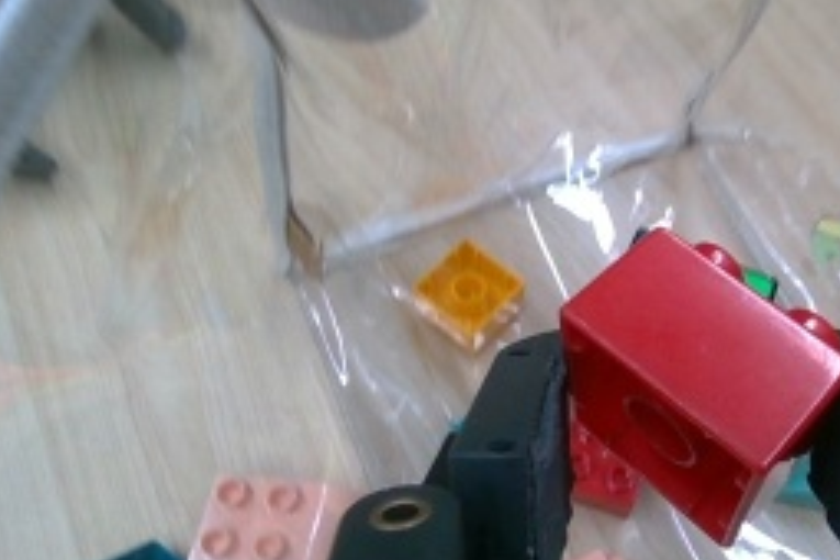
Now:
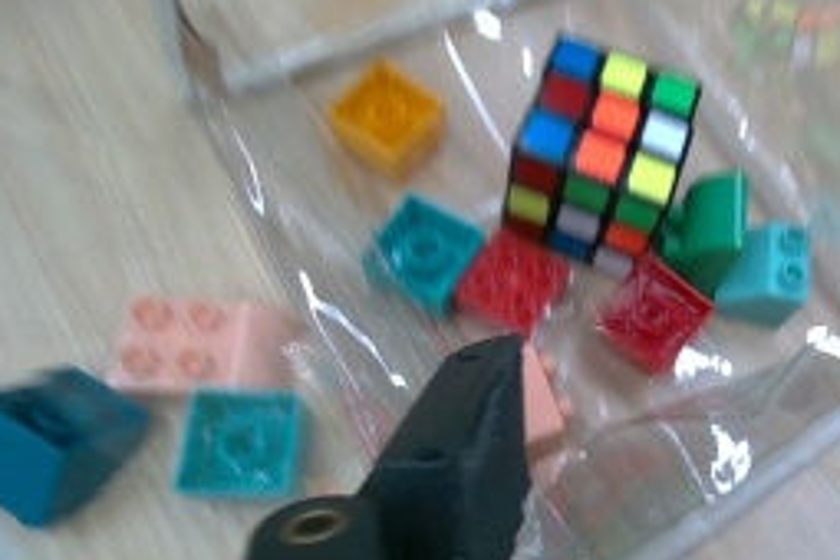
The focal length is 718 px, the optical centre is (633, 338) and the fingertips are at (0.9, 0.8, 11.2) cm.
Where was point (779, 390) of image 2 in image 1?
out of view
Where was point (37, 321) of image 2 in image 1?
[129, 492]
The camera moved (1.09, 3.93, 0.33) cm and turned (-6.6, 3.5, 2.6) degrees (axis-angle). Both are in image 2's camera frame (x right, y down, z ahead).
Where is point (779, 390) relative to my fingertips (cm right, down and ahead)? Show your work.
In image 1: out of view, so can't triangulate
Estimated depth ≈ 28.3 cm
Right of the camera = (x - centre x) × depth / focal length = (779 - 633) × 28.3 / 718 = 5.8 cm
Down from the camera = (y - centre y) × depth / focal length = (390 - 338) × 28.3 / 718 = 2.0 cm
Offset = (right, down, depth) - fingertips = (5.8, 2.0, 28.3) - (0.9, 0.8, 11.2) = (4.9, 1.2, 17.1) cm
Between the fingers? no
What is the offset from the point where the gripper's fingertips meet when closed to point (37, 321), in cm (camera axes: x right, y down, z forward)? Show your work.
In image 1: (129, 492)
Lens distortion: small
Corrected for the turn = (129, 492) rotated by (6.6, -3.5, -2.6) degrees = (78, 436)
Shift in y = 436 - 321 = 115 px
Pixels from centre = 436 - 338 = 98 px
Depth = (focal length × move down - pixels from centre × move ahead) / shift = (718 × 3.93 - 98 × 0.33) / 115 = (2821.74 - 32.34) / 115 = 2789.4 / 115 = 24.3 cm
Right of the camera ≈ -20.4 cm
Down from the camera ≈ -0.6 cm
Offset = (right, down, depth) - fingertips = (-20.4, -0.6, 24.3) - (0.9, 0.8, 11.2) = (-21.3, -1.4, 13.1) cm
Between the fingers? no
